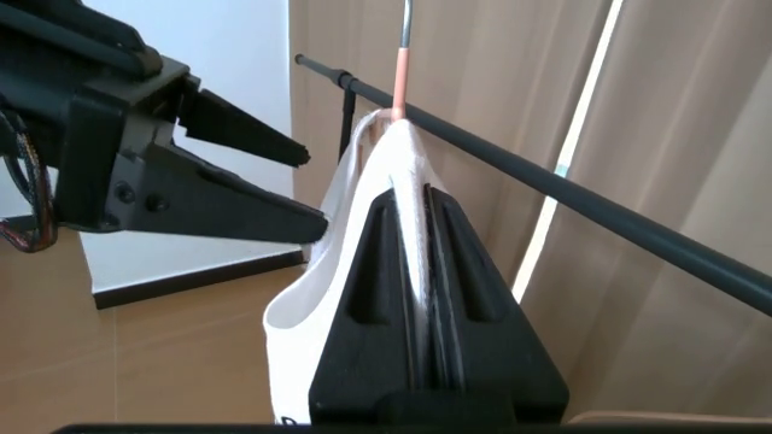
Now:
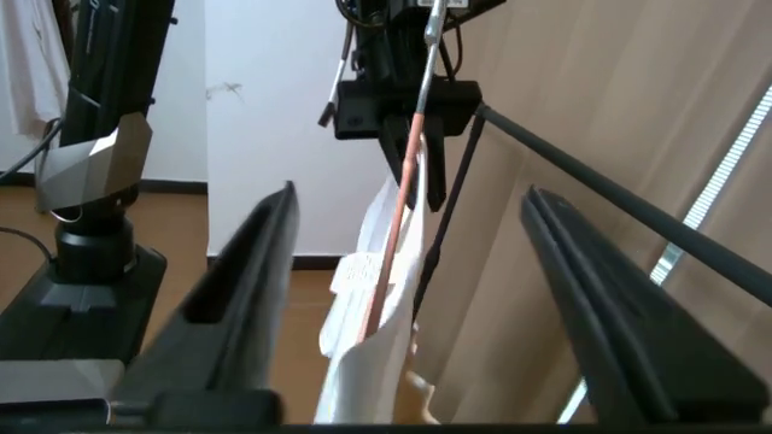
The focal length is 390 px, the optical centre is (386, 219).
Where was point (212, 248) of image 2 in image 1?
[100, 285]
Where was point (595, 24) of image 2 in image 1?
out of view
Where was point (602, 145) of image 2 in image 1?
[478, 108]
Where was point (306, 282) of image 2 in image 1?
[220, 297]
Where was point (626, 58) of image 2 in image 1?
[486, 21]
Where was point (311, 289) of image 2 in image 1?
[226, 303]
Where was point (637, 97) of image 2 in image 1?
[501, 57]
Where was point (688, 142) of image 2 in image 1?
[549, 95]
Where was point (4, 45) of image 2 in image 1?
out of view
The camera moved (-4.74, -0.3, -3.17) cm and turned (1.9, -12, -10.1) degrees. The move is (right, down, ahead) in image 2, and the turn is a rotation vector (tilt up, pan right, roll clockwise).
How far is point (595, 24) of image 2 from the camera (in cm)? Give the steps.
Same point in image 1: out of view, so can't triangulate
Estimated depth: about 78.8 cm
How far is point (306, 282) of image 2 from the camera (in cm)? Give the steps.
Same point in image 1: (220, 297)
Lens distortion: small
Corrected for the turn = (220, 297) rotated by (-1.9, 12, 10.1) degrees = (298, 283)
Disparity in x = 298 - 306 = -8 px, too small to triangulate
Estimated depth: about 201.5 cm
